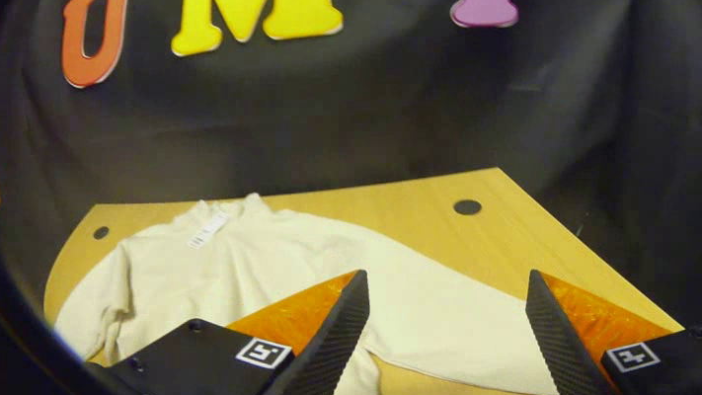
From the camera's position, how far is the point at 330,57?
1.796 feet

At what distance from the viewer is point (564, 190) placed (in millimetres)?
725

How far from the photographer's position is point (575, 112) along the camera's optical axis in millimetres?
592

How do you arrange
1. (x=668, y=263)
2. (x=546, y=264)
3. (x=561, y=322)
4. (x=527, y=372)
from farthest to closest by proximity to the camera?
(x=668, y=263)
(x=546, y=264)
(x=527, y=372)
(x=561, y=322)

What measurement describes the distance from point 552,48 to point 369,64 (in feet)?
1.389

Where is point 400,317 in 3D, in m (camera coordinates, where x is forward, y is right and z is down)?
(0.379, 0.052, 0.176)

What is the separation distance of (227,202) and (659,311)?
806 mm

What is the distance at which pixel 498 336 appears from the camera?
31.9cm

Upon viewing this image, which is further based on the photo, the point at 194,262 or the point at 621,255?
the point at 621,255

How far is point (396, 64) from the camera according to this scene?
1.834 feet

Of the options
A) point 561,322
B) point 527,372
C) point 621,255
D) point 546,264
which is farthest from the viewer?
point 621,255

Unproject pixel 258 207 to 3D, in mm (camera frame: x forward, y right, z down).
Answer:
(640, -194, 30)

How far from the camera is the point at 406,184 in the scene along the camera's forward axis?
2.309ft

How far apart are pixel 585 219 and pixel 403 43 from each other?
0.806m

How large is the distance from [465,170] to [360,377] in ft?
1.935

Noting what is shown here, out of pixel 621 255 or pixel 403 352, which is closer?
pixel 403 352

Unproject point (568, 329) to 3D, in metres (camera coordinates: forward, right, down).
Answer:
(0.080, 0.066, 0.055)

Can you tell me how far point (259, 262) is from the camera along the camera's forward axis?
0.490 meters

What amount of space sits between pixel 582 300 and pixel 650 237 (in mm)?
766

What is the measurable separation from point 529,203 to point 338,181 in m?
0.417

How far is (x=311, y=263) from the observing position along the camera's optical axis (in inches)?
18.46

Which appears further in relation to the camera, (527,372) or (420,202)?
(420,202)

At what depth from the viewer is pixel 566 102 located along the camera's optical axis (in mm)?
587
